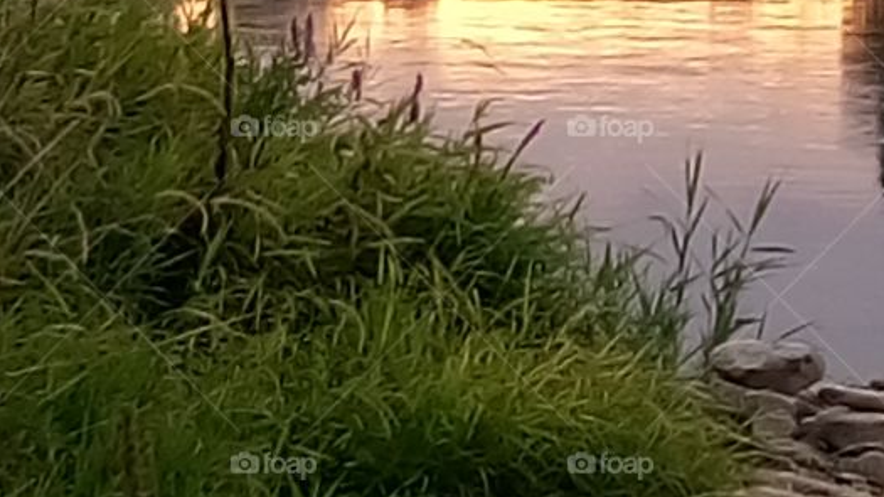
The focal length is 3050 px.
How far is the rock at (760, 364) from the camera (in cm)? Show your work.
Opposite edges: (709, 356), (823, 373)
True size ≈ 34.8 cm
Apparent size = √((823 - 709)² + (373 - 356)²) = 115 px
Depth = focal length × true size / apparent size = 3050 × 34.8 / 115 = 923.0 cm
